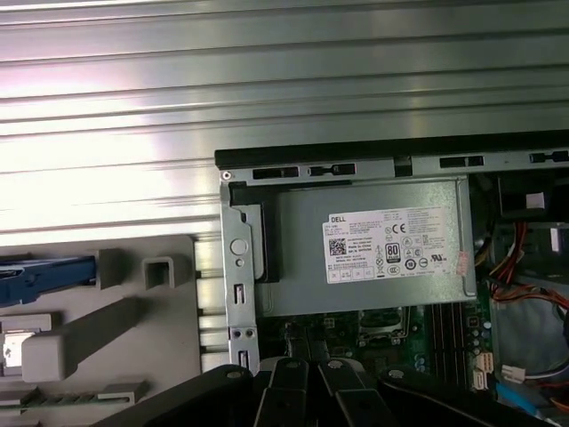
> Teleop here, how wide is the white label at (389, 244) so I can set the jaws (inches)? Format: JSON
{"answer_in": 1.6}
> What is the length of the white label at (389, 244) at its widest or tallest, whichever is longer (inches)? Format: JSON
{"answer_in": 3.0}
> Tell me the distance from the viewpoint to the white label at (389, 244). In inches, please. Format: JSON
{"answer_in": 8.5}
